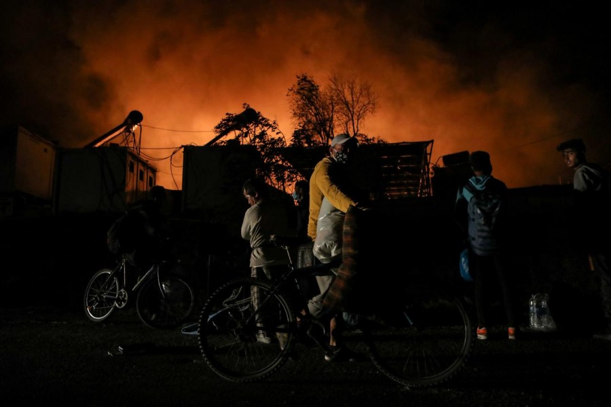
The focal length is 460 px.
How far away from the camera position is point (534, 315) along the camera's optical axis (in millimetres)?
5535

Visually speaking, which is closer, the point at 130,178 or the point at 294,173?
the point at 294,173

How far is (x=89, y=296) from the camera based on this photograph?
6973 mm

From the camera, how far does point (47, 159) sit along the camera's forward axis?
89.9 feet

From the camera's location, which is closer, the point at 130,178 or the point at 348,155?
the point at 348,155

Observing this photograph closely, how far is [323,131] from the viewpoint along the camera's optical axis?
18.6m

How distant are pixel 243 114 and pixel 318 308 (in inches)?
360

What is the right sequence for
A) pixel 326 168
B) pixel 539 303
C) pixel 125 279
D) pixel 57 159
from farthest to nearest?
1. pixel 57 159
2. pixel 125 279
3. pixel 539 303
4. pixel 326 168

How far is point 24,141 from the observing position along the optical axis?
24.9m

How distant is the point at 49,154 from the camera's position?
27.6 meters

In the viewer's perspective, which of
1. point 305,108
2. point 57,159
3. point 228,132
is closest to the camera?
point 228,132

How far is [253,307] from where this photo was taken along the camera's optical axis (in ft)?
12.1

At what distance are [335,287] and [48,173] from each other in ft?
94.3

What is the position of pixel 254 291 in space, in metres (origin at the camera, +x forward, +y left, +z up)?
(3.65, 0.41, -0.70)

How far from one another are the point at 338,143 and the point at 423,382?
6.58ft

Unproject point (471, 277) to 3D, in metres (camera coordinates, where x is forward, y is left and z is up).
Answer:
(4.79, -1.74, -0.78)

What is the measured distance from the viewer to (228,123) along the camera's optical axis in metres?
11.8

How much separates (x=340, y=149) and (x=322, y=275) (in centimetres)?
110

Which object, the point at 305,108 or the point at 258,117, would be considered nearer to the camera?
the point at 258,117

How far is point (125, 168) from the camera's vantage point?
2278cm

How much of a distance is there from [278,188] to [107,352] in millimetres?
9164

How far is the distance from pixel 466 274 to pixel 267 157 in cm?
857

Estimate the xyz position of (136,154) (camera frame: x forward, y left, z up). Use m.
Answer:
(24.16, 8.96, 2.60)
